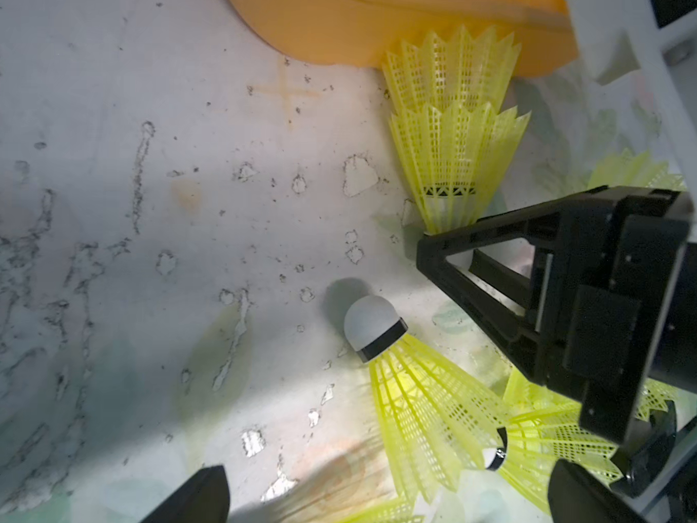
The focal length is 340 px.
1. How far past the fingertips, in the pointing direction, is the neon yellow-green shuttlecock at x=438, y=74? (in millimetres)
Roughly 109 mm.
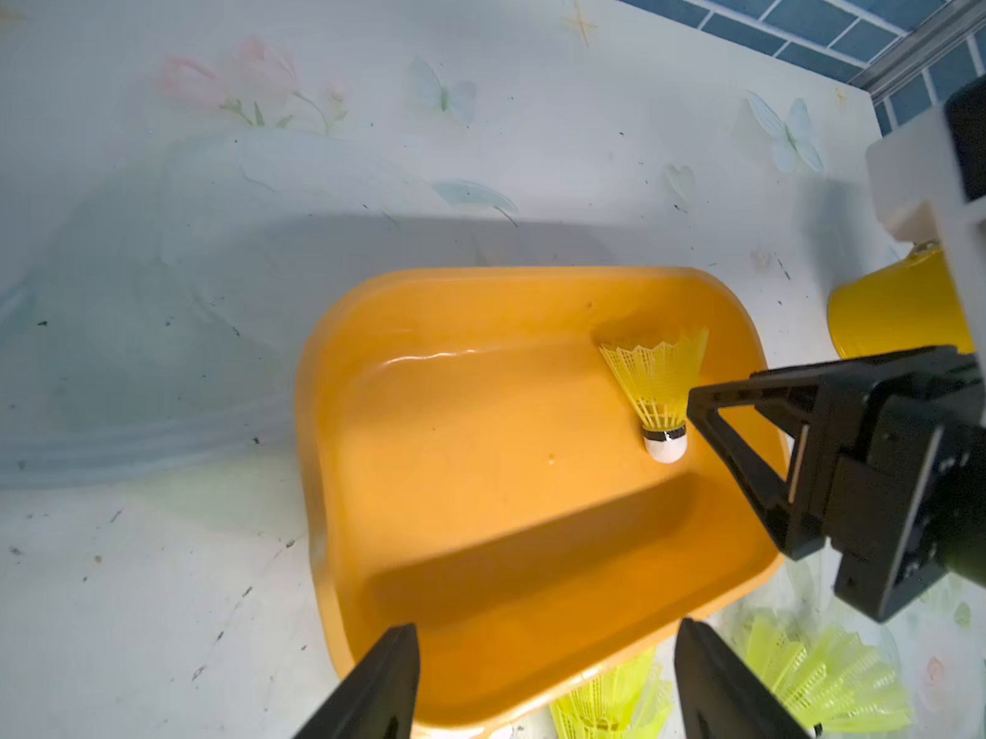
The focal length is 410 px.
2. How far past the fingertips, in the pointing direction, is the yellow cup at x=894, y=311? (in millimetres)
Roughly 284 mm.
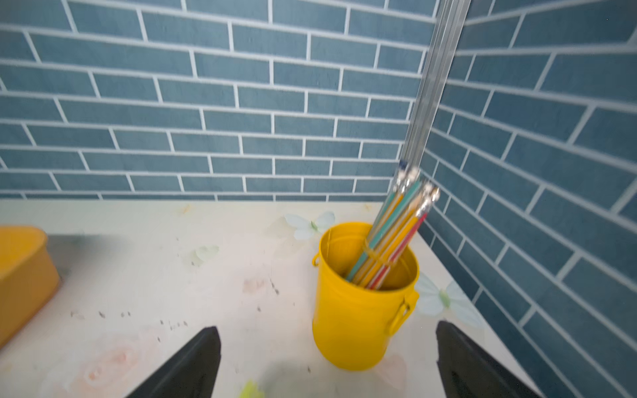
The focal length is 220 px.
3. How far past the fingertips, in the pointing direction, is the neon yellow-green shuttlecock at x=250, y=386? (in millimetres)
Roughly 55 mm.
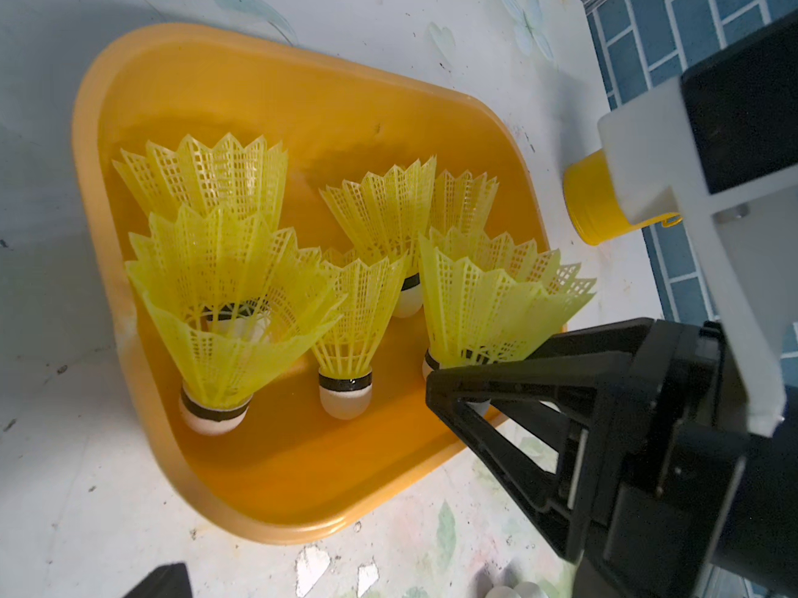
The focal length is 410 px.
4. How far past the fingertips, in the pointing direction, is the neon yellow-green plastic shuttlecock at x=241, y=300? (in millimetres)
Roughly 90 mm.
